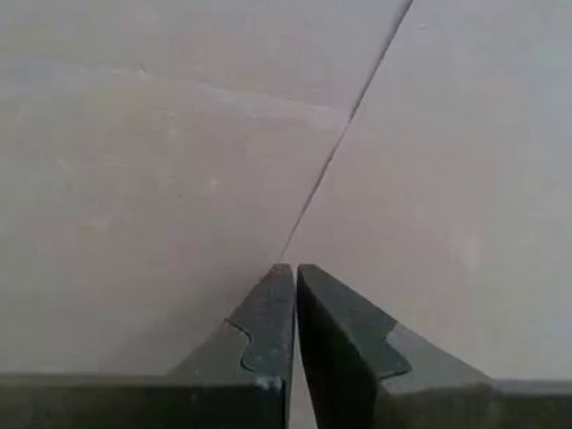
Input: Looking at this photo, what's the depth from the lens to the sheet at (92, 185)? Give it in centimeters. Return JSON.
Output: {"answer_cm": 11.9}
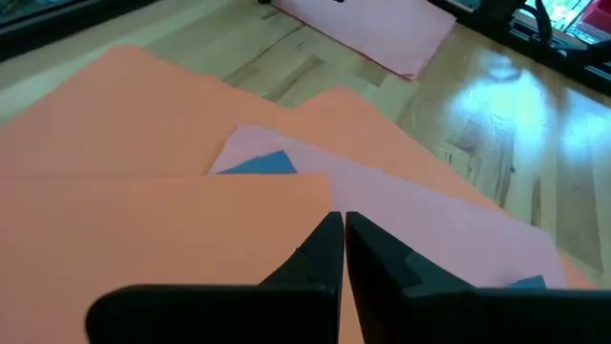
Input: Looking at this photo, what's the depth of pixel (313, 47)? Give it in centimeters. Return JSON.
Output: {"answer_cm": 38.1}
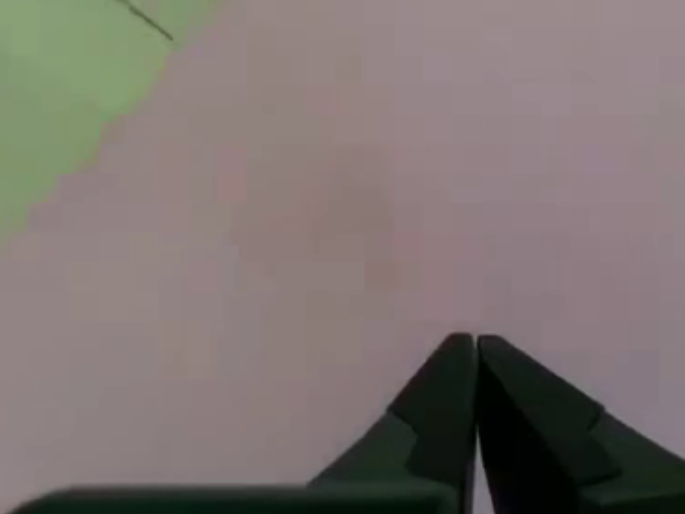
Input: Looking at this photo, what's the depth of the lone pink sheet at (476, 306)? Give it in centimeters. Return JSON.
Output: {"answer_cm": 11.7}
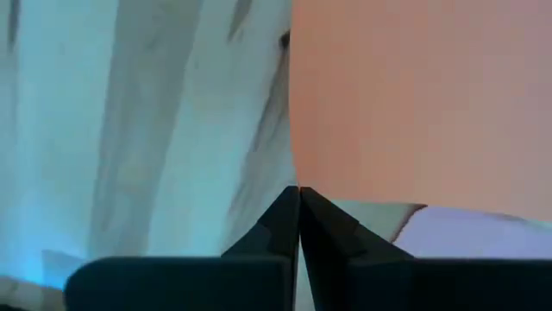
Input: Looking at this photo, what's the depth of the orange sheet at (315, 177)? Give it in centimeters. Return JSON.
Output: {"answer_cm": 18.7}
